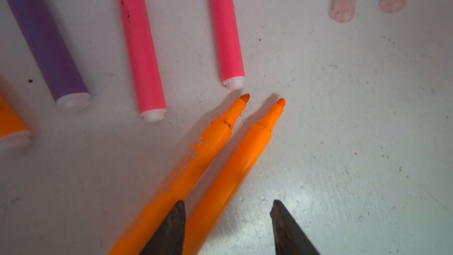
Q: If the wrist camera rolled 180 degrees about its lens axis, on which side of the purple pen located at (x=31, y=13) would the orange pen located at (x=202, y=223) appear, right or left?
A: left
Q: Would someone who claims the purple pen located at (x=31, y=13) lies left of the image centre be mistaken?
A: no
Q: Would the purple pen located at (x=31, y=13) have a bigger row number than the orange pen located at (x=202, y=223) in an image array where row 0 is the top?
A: no
